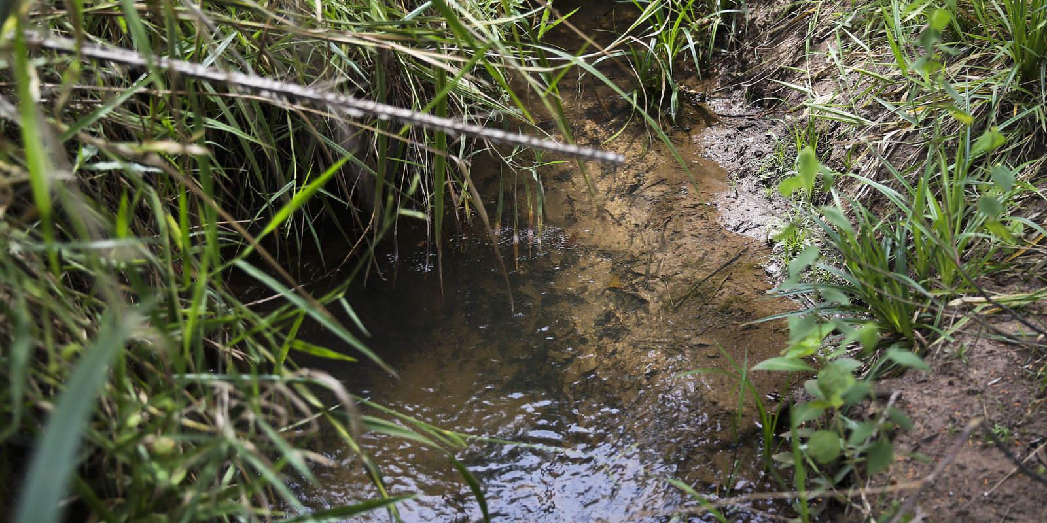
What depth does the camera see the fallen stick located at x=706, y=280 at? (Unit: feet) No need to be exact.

4 ft

